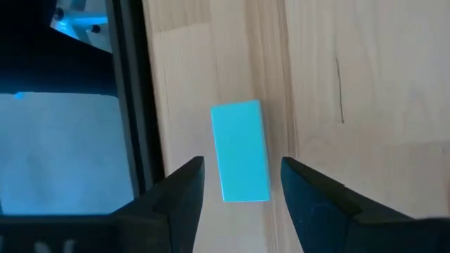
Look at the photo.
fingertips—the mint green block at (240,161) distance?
0.6 inches.
